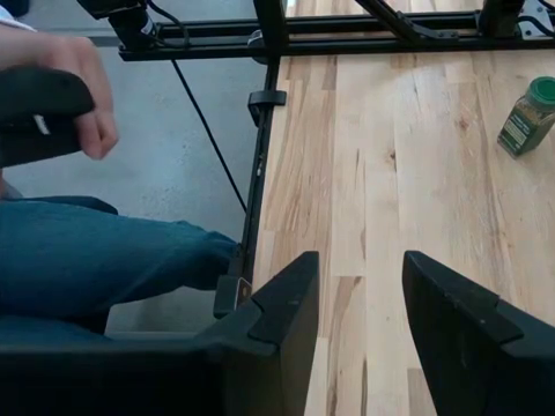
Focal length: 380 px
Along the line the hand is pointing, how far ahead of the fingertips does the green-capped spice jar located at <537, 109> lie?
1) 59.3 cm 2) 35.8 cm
2

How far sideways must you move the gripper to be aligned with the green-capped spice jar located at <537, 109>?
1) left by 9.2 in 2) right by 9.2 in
2

